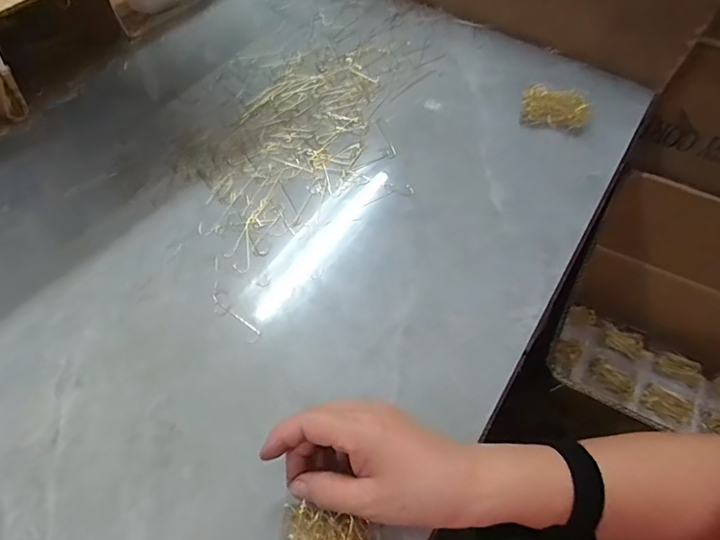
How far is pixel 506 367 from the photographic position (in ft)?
1.319

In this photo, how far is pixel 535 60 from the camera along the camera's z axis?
638mm

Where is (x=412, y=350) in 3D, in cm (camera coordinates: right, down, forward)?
(4.4, 6.8, 41.0)

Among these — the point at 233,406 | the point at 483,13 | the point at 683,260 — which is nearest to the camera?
the point at 233,406

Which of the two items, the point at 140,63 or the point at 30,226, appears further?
the point at 140,63

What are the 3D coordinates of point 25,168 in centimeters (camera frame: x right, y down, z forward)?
(-34.7, -10.6, 50.0)

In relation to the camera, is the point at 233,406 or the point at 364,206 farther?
the point at 364,206

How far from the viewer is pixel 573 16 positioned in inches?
26.41

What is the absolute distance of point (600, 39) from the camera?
2.124ft

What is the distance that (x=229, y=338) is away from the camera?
41.3 centimetres

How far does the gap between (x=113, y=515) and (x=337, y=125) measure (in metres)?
0.431

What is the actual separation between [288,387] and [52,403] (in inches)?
7.25

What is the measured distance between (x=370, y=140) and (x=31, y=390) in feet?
1.318

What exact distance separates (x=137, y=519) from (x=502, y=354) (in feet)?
0.994

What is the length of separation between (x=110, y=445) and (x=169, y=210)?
227 millimetres

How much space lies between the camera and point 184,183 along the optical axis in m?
0.505

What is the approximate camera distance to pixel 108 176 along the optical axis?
503 mm

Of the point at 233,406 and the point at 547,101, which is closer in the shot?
the point at 233,406

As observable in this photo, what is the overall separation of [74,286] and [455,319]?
1.128 feet

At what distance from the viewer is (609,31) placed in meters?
0.621

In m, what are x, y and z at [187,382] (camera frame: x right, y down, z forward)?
(-0.140, 0.092, 0.393)

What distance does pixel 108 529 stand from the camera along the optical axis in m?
0.332

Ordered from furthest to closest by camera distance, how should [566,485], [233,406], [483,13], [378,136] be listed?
[483,13], [378,136], [233,406], [566,485]
